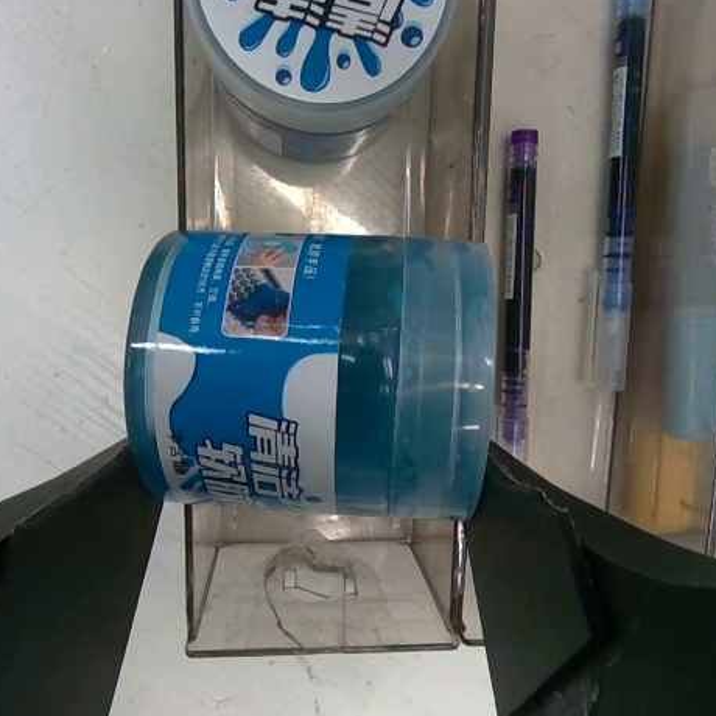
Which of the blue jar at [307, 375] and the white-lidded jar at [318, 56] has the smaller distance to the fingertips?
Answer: blue jar
